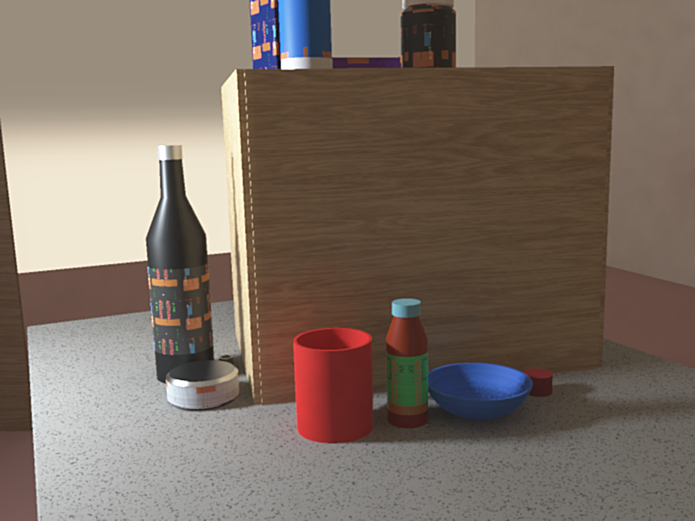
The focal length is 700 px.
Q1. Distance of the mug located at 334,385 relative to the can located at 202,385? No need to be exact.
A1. About 0.18m

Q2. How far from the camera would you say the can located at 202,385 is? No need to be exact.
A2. About 0.80m

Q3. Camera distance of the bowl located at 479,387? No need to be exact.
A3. About 0.83m

